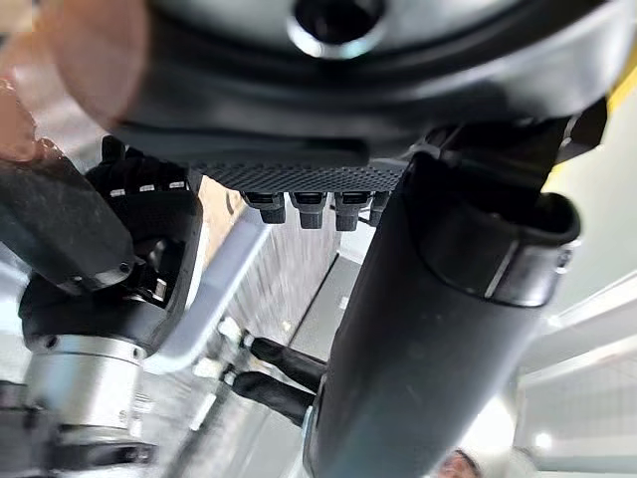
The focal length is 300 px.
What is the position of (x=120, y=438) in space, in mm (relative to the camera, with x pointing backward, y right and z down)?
(-183, -129, 115)

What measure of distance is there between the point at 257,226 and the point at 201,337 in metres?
0.209

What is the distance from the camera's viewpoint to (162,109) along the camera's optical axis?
0.171ft

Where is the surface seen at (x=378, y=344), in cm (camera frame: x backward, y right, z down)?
(-6.9, 1.0, 2.1)

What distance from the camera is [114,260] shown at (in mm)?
187

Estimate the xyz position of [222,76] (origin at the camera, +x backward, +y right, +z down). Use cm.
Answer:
(-4.5, -1.7, -2.6)

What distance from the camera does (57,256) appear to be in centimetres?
16.5

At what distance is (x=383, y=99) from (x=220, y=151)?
3.5 centimetres

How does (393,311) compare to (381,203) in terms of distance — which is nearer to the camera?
(393,311)

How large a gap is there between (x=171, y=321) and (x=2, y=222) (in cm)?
10.7

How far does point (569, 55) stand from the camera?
0.040 meters

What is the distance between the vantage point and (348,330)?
7.8 centimetres

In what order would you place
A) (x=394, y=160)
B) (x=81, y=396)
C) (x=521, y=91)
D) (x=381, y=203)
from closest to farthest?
1. (x=521, y=91)
2. (x=394, y=160)
3. (x=381, y=203)
4. (x=81, y=396)

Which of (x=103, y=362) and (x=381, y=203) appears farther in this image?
(x=103, y=362)

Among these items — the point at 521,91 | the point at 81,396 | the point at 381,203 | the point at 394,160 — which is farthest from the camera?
the point at 81,396

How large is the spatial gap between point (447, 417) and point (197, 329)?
1.515ft

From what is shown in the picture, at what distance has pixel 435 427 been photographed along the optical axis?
0.074m

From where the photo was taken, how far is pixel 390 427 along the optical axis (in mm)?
76

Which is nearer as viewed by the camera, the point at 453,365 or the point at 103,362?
the point at 453,365

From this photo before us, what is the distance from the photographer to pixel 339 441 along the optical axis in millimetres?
83

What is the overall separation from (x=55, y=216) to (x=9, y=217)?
1.8 centimetres

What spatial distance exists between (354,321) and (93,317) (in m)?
0.193

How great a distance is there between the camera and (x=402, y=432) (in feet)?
0.250
